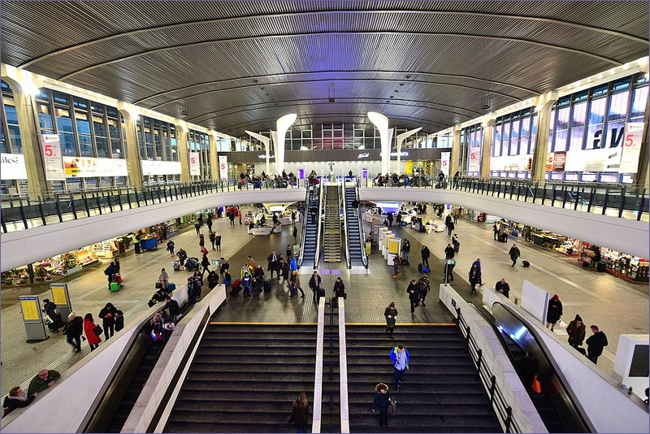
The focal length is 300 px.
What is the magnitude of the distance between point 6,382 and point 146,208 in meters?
7.82

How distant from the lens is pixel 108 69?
13531 mm

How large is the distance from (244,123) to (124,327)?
2634cm

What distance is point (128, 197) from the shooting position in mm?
12484

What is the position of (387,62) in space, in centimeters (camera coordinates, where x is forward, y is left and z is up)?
(1496, -313, 781)

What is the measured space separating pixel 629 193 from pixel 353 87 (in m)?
15.3

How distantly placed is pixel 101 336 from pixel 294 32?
40.8 feet

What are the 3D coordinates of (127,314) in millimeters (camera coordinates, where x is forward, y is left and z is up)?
(10148, 6741, -3350)

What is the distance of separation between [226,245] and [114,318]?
11923 millimetres

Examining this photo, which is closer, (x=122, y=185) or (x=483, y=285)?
(x=483, y=285)

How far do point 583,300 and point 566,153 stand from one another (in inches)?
343

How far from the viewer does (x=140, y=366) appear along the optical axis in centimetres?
770

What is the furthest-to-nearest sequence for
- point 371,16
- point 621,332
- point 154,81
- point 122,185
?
point 122,185 → point 154,81 → point 371,16 → point 621,332

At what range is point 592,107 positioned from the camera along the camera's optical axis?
16.7m

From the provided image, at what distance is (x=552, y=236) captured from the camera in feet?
60.8

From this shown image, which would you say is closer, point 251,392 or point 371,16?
point 251,392

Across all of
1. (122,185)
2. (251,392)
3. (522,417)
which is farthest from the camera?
(122,185)

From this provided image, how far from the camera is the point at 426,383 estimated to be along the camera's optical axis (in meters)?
7.39

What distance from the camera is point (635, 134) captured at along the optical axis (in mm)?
8734

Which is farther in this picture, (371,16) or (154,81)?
(154,81)

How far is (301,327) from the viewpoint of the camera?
9219mm

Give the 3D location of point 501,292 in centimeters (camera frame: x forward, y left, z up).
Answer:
(1001, -596, -254)

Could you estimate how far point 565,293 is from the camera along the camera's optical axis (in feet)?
38.4
